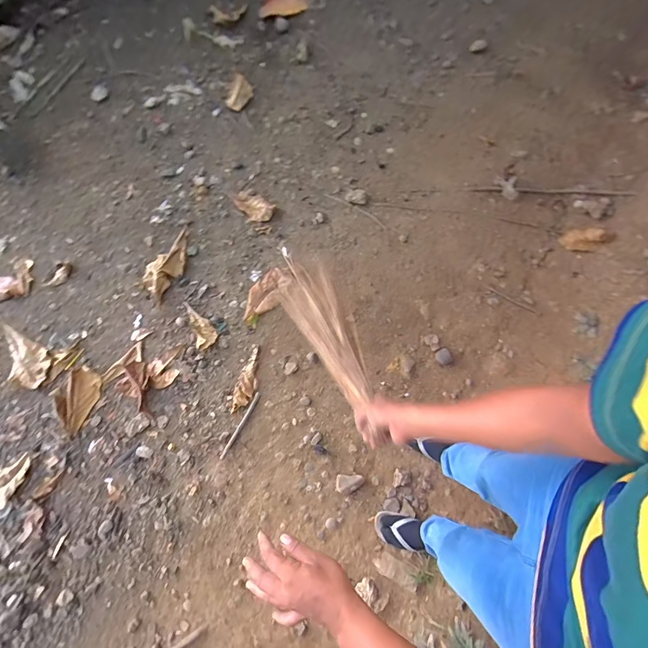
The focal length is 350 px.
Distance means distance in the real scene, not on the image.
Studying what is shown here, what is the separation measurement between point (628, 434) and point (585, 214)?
142.5 cm

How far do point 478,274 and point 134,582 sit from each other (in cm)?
154.3

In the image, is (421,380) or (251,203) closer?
(421,380)

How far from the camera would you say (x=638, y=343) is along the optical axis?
0.276 metres

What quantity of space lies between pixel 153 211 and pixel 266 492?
3.685 ft

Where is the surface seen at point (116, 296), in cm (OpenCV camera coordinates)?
(-77.3, -10.2, 128.6)

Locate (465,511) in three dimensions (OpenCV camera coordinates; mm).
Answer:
(450, 596, 1100)

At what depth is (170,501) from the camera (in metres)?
1.125

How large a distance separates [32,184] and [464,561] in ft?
6.344

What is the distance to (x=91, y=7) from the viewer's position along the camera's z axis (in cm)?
157.2

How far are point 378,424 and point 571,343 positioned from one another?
998 mm

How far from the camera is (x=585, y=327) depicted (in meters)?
1.187

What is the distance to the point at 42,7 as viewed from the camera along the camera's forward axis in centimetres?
154.9

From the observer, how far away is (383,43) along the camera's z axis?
153.5cm

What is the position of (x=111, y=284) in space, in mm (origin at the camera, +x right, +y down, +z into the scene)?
(-799, -147, 1300)

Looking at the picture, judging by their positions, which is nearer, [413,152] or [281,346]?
[281,346]

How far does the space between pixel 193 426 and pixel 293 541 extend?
82.6cm

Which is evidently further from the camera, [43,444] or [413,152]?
[413,152]

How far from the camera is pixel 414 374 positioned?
3.970ft

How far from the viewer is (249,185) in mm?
1383

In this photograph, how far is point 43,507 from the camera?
1097 millimetres
